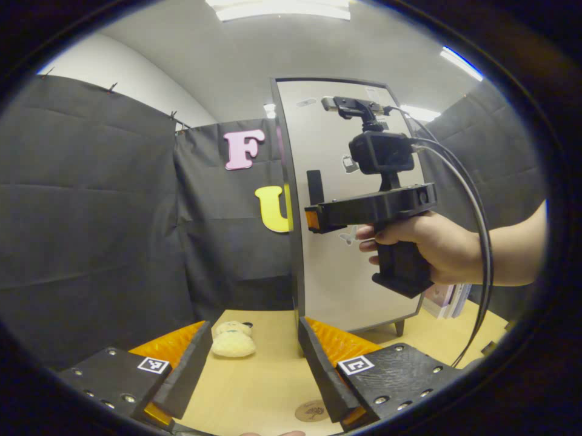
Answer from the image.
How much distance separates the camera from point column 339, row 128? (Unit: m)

0.449 meters

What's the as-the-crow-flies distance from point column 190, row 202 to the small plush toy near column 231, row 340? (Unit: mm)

925 millimeters

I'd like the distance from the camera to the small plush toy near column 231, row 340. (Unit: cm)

53.8 centimeters

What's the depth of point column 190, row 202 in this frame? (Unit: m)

1.078 meters

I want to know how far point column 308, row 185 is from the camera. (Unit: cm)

44.3 centimeters

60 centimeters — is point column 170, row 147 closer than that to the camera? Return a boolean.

false

